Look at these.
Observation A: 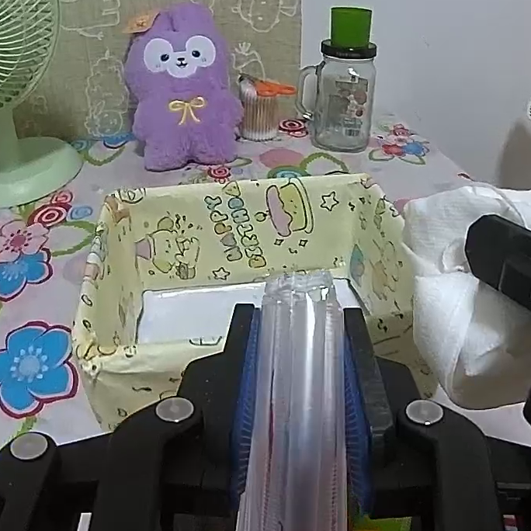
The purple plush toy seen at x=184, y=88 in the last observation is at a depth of 552mm.
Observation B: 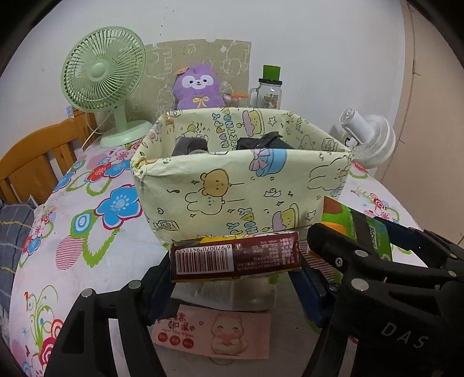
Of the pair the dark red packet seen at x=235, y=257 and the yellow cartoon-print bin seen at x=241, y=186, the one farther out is the yellow cartoon-print bin.
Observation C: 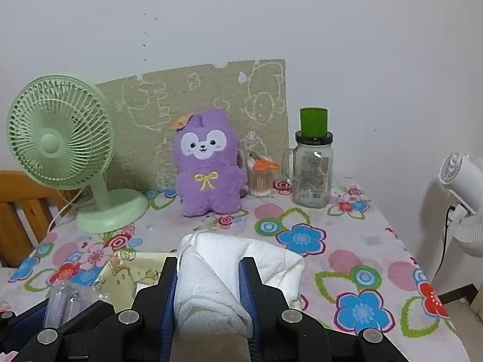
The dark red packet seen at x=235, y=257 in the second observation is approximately 21mm in width.
